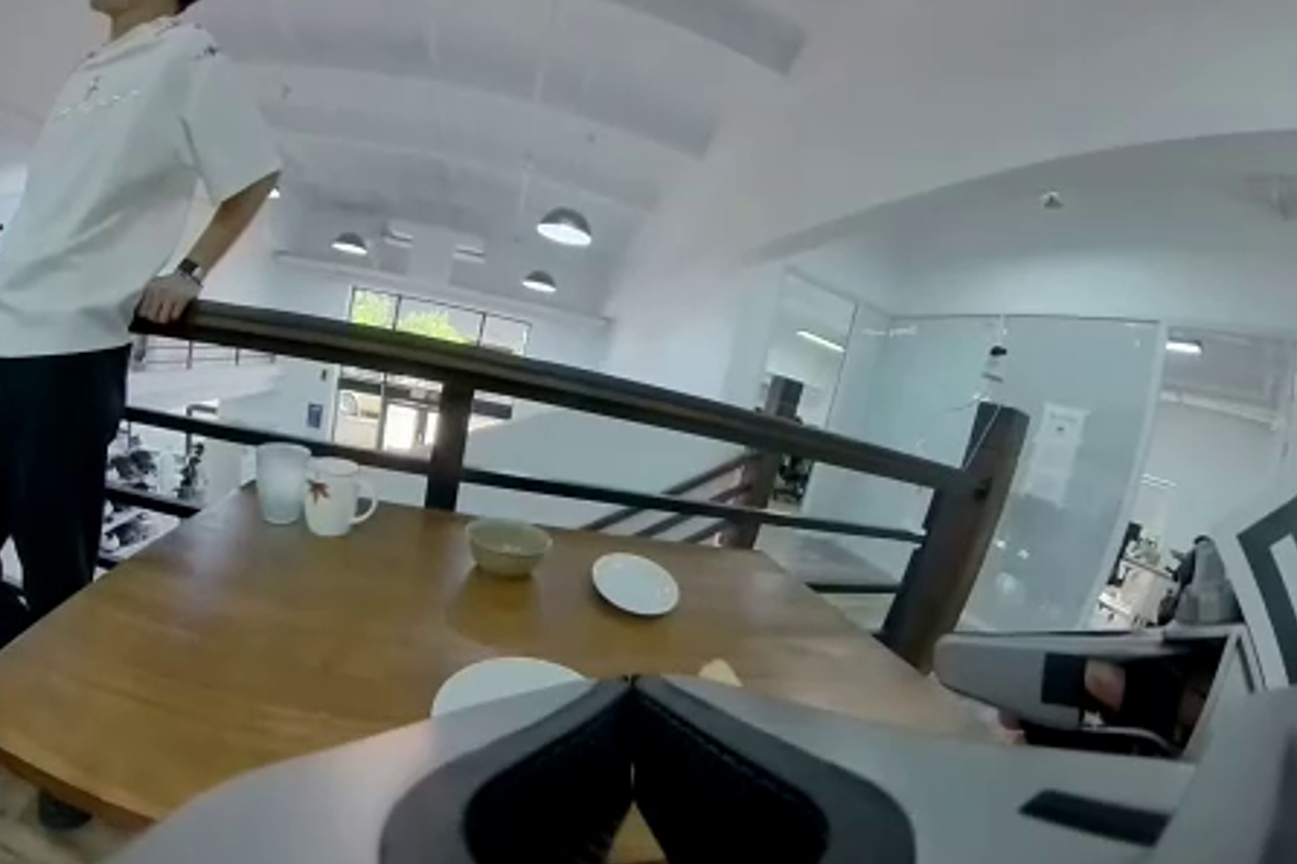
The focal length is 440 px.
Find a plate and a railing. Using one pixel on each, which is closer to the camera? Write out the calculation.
Plate: at (644, 589), depth ≈ 61.5 cm
Railing: at (966, 496), depth ≈ 128.7 cm
Compare the depths: 61.5 < 128.7
Closer to the camera: plate
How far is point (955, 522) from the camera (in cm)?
128.4
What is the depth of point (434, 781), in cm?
6.1
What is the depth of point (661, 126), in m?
3.060
